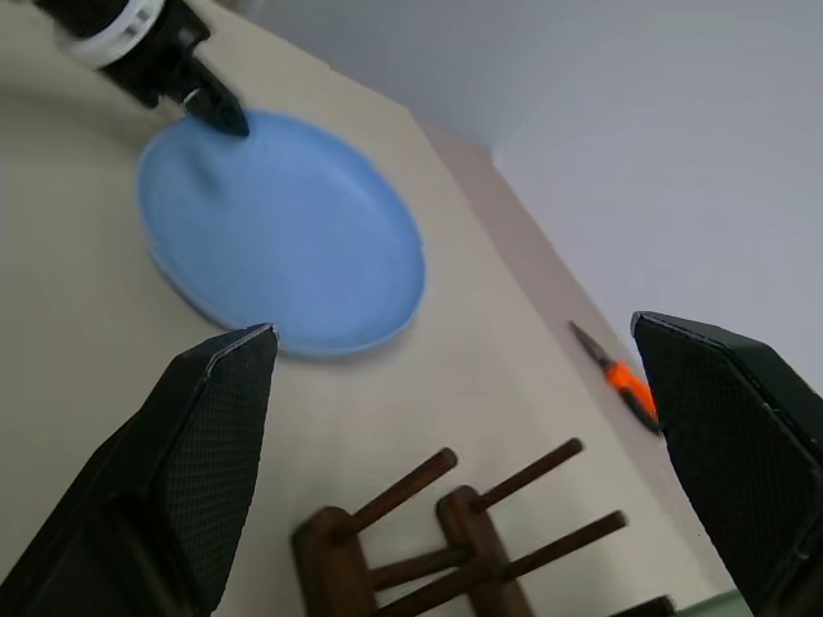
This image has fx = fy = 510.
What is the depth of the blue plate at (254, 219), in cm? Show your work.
Physical size ≈ 20.4 cm
Endpoints: (138, 173), (423, 287)
Size in the image = √((423 − 138)² + (287 − 173)²) = 307 px
Distance = focal length × physical size ÷ size in the image = 510 × 20.4 ÷ 307 = 33.9 cm
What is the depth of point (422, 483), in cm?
20.0
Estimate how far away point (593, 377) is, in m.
0.545
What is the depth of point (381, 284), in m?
0.383
